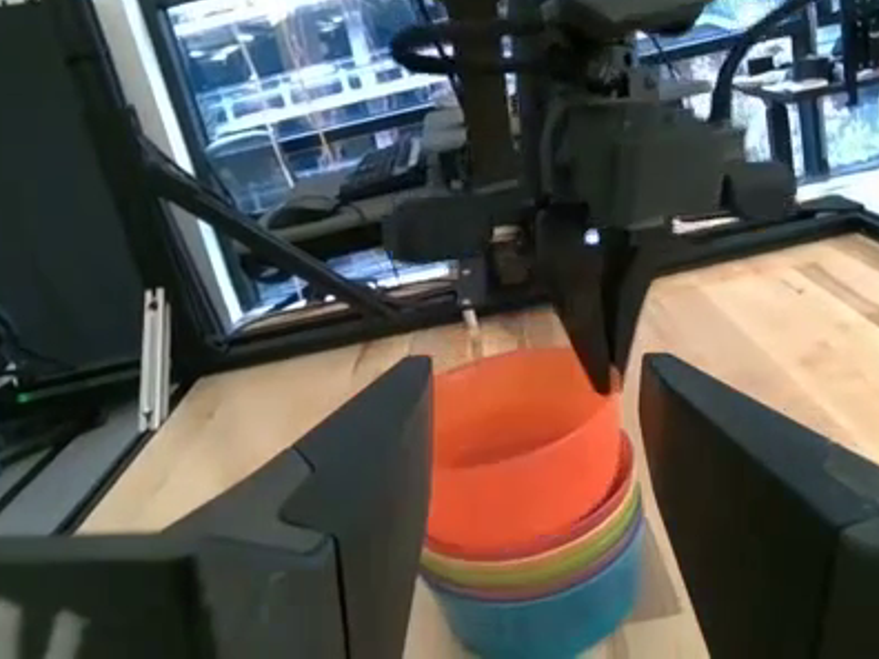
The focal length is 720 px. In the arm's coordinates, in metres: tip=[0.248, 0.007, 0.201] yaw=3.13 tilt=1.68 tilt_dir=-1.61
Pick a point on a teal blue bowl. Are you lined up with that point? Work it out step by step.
Teal blue bowl: pixel (549, 626)
Going straight down, the gripper lands: below the picture
Gap right in the picture ≈ -0.017 m
Gap up in the picture ≈ 0.163 m
Picture right, in the arm's axes = (cos(yaw), sin(yaw)) = (cos(3.13), sin(3.13)) = (-1.000, 0.012)
Picture up, in the arm's axes = (-sin(yaw), cos(yaw)) = (-0.012, -1.000)
Move = gap right · picture right + gap up · picture up = -0.017 · (-1.000, 0.012) + 0.163 · (-0.012, -1.000) = (0.015, -0.163) m
Goal = tip + move = (0.248, 0.007) + (0.015, -0.163) = (0.263, -0.156) m
Length of the move = √(0.015² + (-0.163)²) = 0.164 m
Lined up (within 0.02 m)? 0.164 ≥ 0.02, so no
